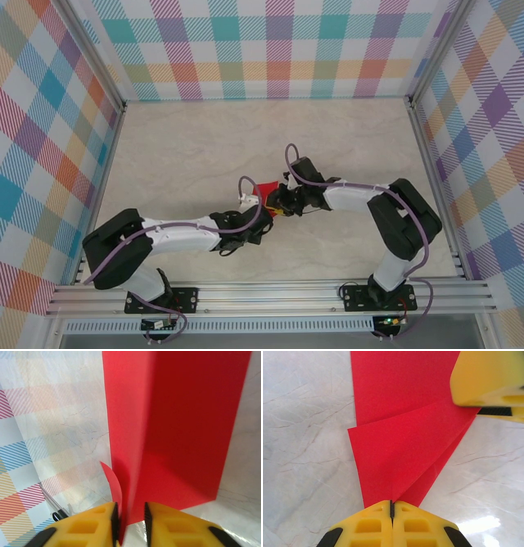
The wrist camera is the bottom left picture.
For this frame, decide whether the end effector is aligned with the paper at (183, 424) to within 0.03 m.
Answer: no
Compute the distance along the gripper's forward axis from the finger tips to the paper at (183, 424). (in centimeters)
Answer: 1.7 cm
